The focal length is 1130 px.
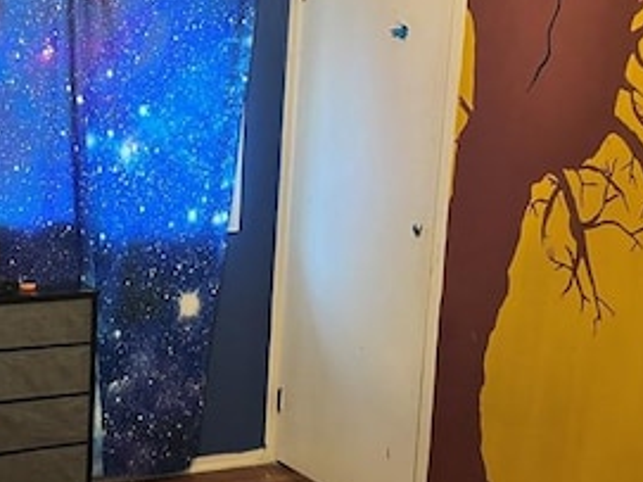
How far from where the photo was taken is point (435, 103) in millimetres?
3649

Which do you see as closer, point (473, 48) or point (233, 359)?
point (473, 48)

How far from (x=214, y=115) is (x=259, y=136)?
0.86 ft

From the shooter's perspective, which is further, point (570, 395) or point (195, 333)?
point (195, 333)

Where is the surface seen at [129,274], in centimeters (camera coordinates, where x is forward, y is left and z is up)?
(403, 69, -12)

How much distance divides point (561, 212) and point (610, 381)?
0.48 meters

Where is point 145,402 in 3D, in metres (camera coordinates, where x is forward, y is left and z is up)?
(4.12, 0.65, -0.60)

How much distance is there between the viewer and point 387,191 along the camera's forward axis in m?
3.87

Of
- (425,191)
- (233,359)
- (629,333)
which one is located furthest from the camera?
(233,359)

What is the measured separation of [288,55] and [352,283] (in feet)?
3.07

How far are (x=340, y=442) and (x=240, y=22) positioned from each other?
1.58 meters

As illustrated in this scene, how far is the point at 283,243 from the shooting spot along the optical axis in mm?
4423

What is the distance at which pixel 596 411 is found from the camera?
3.09 m

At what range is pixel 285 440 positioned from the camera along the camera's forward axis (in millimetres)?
4466

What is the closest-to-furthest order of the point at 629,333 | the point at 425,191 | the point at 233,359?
the point at 629,333 < the point at 425,191 < the point at 233,359

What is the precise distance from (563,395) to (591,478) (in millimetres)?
237

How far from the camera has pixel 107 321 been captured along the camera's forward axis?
4.02 metres

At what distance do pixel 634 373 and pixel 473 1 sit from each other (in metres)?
1.23

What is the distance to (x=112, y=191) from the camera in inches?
155

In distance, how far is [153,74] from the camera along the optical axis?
13.0 feet

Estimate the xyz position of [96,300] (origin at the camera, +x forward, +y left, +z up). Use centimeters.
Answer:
(371, 75, -20)

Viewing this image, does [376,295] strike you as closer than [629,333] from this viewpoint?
No

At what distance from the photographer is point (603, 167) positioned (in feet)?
10.1
